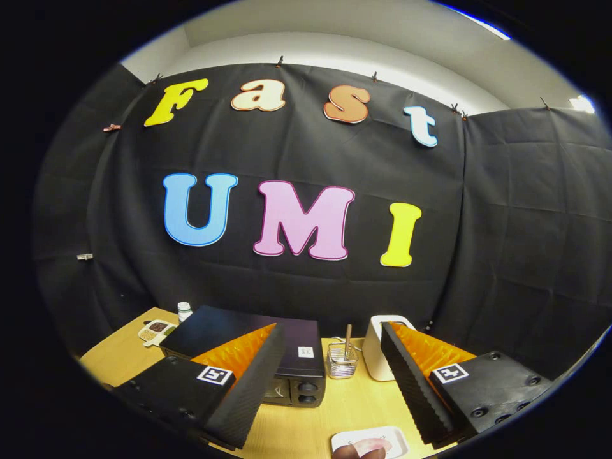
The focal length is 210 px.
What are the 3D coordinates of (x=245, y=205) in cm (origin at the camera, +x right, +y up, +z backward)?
(-23.4, 10.6, -78.0)

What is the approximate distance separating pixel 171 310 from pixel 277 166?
88.6cm

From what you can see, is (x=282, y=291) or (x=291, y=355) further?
(x=282, y=291)

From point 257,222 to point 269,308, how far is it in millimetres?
406

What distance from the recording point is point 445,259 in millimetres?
854

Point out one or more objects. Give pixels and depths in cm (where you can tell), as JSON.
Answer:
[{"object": "white plate", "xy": [369, 440]}, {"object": "small clear holder", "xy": [342, 362]}, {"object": "white-capped bottle", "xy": [184, 311], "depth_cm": 52.6}, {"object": "white boxy appliance", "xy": [375, 352], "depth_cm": 46.7}, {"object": "small tray", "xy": [156, 331]}, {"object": "toaster oven", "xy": [299, 366], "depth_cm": 31.2}]

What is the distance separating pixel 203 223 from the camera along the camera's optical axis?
0.769m

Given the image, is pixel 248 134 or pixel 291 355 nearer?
pixel 291 355

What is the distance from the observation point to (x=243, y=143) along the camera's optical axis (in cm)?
76.6

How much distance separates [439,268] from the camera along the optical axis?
2.803ft

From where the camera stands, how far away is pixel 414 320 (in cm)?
85.5

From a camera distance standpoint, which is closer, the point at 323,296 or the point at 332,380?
the point at 332,380

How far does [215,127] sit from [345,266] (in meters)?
0.887

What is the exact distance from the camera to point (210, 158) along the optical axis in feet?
2.484

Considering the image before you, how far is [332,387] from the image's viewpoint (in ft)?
1.360

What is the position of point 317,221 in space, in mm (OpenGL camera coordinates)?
(42, 35, -802)

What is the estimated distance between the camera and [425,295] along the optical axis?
855mm

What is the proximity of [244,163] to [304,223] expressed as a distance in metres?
0.366
